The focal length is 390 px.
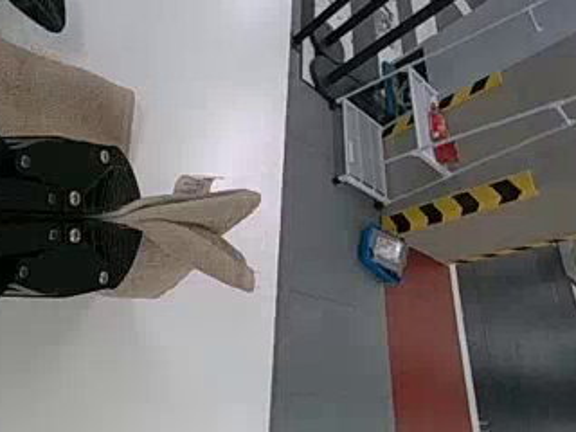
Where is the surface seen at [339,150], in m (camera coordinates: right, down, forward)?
(0.290, -0.376, 2.251)

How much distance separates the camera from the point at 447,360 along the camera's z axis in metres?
2.490

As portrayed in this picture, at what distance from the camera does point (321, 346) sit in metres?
1.717

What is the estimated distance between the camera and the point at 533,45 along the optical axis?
2.008 m

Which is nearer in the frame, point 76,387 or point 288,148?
point 76,387

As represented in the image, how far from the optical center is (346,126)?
2.228 m

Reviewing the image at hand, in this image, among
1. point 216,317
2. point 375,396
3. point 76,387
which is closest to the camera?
point 76,387

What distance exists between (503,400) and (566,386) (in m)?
1.743

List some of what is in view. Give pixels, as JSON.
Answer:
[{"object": "small pale label", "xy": [193, 186]}]

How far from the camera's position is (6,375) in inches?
11.29

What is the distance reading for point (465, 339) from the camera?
2.756m

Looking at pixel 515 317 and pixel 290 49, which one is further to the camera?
pixel 515 317

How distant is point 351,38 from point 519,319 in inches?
115.02

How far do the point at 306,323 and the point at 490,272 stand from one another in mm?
2456

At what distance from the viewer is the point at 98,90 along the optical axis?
0.375 meters

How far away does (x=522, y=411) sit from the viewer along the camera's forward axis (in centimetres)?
309.6

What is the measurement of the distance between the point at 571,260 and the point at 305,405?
18.815ft

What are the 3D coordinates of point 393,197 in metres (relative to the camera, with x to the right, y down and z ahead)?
(0.608, -0.110, 2.293)
